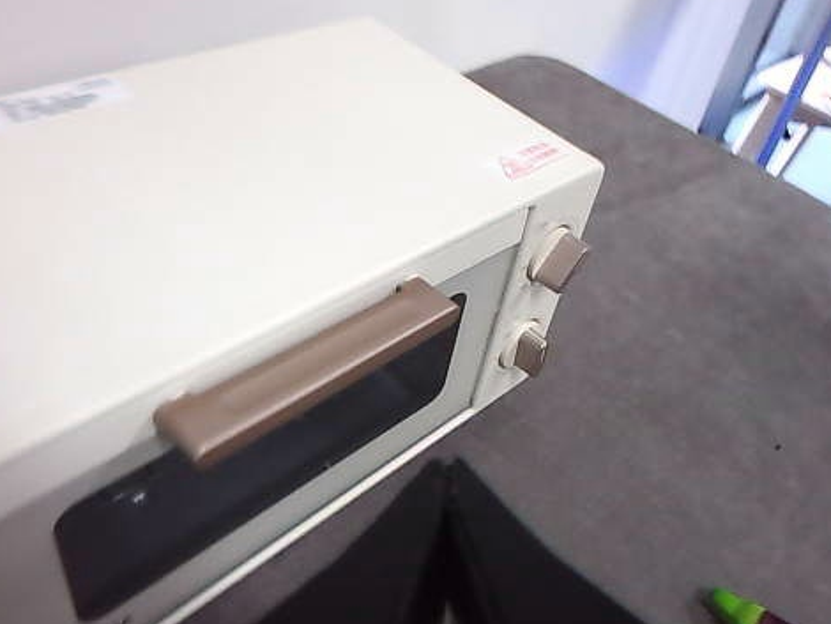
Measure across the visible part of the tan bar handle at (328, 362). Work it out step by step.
Physical size ≈ 13.3 cm
Endpoints: (172, 442), (451, 301)
Apparent size = √((451 - 172)² + (442 - 301)²) = 313 px
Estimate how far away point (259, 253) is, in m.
0.34
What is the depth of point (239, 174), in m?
0.38
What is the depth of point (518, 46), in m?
1.02
